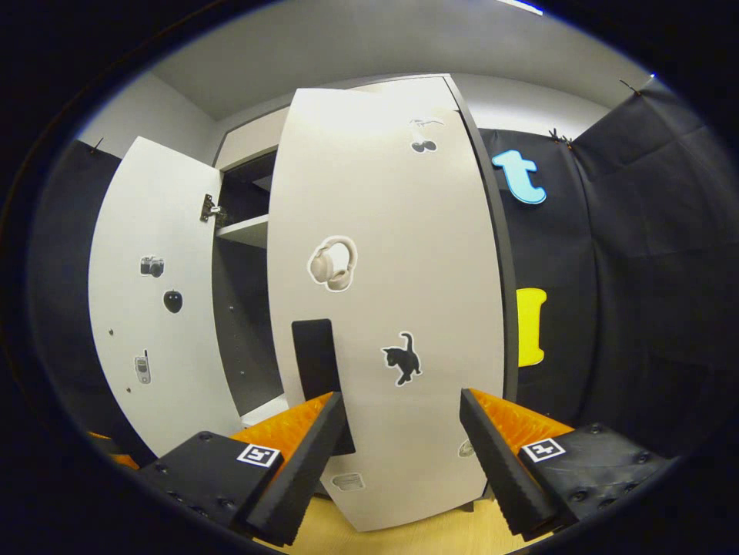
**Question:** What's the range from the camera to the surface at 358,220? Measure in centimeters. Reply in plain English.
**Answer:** Looks like 29.9cm.

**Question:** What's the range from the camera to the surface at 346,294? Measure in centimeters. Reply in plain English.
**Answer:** Looks like 29.5cm.

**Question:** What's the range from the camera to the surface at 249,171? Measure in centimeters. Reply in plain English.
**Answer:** Looks like 45.4cm.

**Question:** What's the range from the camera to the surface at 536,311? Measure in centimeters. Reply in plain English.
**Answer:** Looks like 67.7cm.

